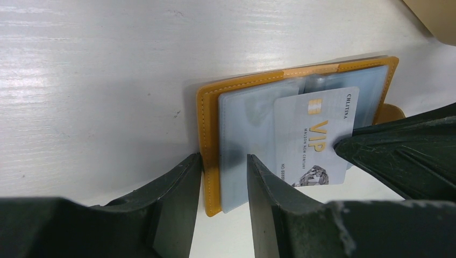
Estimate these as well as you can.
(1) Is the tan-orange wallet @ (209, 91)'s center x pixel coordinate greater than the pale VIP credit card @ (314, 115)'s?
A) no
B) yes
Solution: A) no
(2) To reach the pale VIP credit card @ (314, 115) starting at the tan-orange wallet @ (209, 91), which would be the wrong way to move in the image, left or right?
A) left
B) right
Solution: A) left
